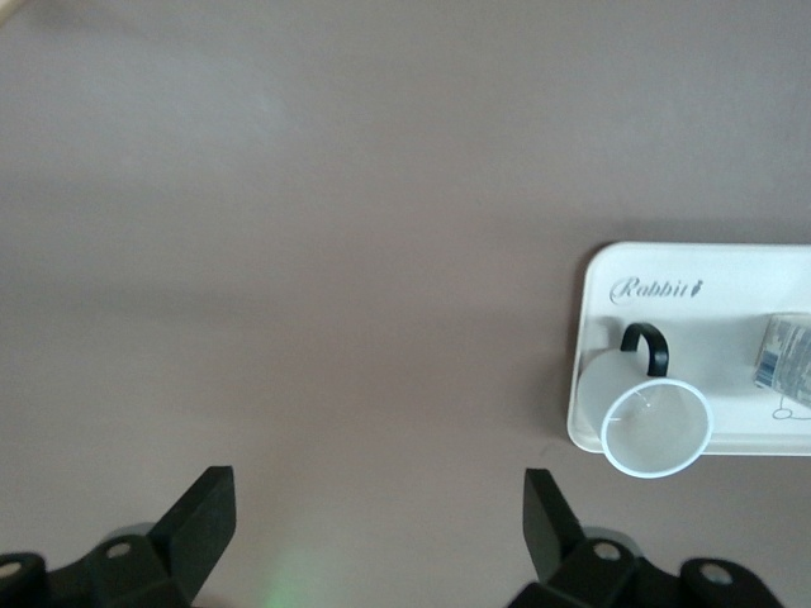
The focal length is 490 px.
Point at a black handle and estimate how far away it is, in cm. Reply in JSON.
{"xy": [657, 345], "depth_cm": 41.2}
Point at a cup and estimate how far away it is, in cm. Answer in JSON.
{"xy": [649, 417], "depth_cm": 49.4}
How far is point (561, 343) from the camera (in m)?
0.489
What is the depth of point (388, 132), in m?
0.431
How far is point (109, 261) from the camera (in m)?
0.467
